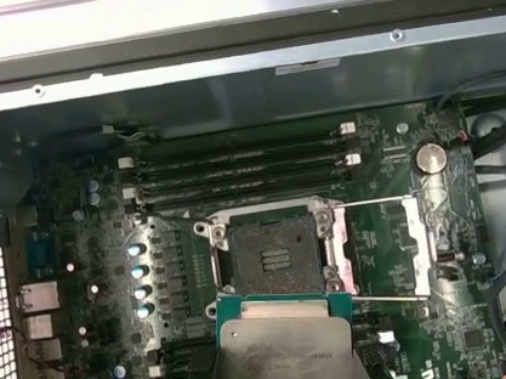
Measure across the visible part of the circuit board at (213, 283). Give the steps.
Real span ≈ 28.2 cm
Endpoints: (58, 299), (488, 256)
Span in the image = √((488 − 58)² + (299 − 256)²) = 432 px
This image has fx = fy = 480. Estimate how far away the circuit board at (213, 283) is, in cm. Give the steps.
Depth = focal length × real span / span in the image = 480 × 28.2 / 432 = 31.3 cm
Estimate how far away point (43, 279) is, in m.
0.307
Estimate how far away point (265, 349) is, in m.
0.155
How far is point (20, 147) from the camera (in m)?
0.270
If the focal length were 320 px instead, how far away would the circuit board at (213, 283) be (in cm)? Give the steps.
Depth = focal length × real span / span in the image = 320 × 28.2 / 432 = 20.9 cm
